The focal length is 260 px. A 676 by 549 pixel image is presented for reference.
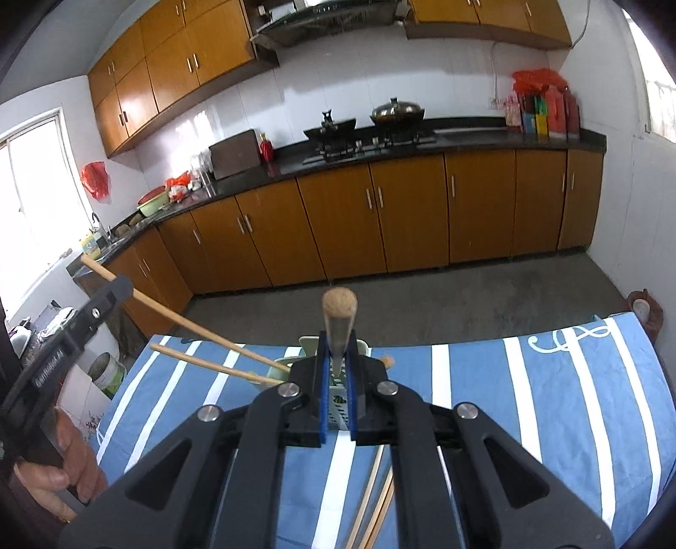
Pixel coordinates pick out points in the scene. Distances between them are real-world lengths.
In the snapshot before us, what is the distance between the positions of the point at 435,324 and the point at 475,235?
55.6cm

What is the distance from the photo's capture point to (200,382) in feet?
1.423

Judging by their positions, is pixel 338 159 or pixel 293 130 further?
pixel 293 130

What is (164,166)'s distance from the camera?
1.805 meters

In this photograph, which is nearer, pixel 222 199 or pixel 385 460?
pixel 385 460

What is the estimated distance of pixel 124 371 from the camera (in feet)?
4.262

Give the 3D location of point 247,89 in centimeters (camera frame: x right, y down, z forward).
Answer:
(-63.4, -131.3, 141.4)

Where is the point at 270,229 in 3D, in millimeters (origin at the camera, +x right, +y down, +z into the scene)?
(-380, -262, 1431)

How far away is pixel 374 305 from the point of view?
55.47 inches

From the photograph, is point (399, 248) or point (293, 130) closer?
point (399, 248)

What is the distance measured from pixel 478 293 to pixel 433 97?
127.0 centimetres

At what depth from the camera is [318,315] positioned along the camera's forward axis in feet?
4.789

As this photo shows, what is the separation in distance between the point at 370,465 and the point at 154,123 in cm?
223.6

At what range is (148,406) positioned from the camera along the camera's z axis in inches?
15.47

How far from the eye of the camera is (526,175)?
1026 millimetres

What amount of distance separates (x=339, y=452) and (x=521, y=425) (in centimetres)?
25.7

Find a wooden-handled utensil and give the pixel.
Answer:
(339, 321)

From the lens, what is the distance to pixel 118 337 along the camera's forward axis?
1366mm
